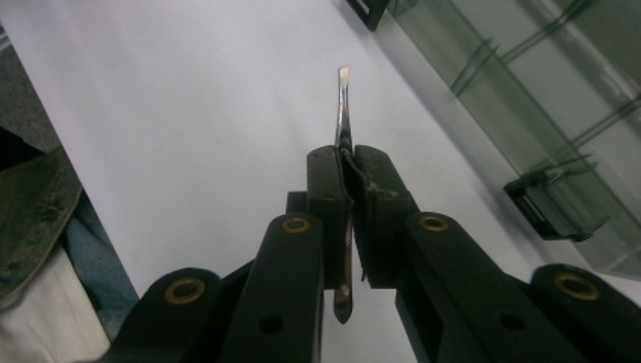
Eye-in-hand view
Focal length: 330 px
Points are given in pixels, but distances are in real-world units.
Q1. So how far is point (585, 212) from point (440, 32)? Reply in plain English.
A1. 8.3 cm or so.

Q2. More than 11 cm between the camera and point (292, 260)?
A2. no

Q3. Checking: how far is point (316, 61) from my camera right now? Reply in plain English.
A3. 16.0 cm.

